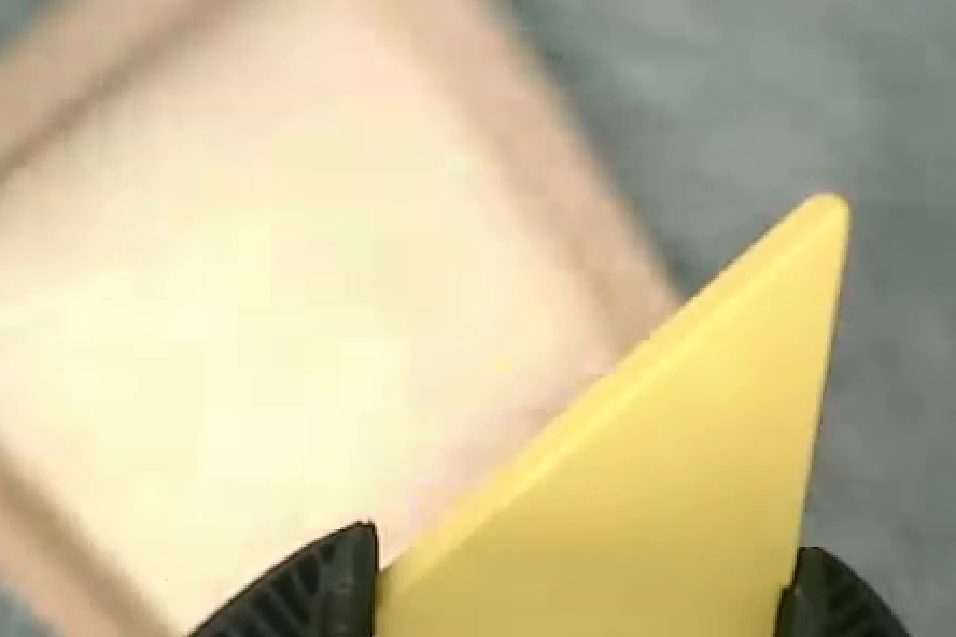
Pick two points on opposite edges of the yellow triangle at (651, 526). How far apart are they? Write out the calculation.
True span ≈ 4.0 cm
Edge pixels: (468, 497), (793, 550)
Span in the image = sqrt((793 - 468)^2 + (550 - 497)^2) = 329 px
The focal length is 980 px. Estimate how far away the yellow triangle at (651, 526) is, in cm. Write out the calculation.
Distance from the camera = focal length * true span / span in the image = 980 * 4.0 / 329 = 11.9 cm
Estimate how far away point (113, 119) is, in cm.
15.2
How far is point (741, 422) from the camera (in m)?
0.111
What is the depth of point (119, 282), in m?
0.160
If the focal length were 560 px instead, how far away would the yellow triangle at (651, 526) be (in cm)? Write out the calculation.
Distance from the camera = focal length * true span / span in the image = 560 * 4.0 / 329 = 6.8 cm
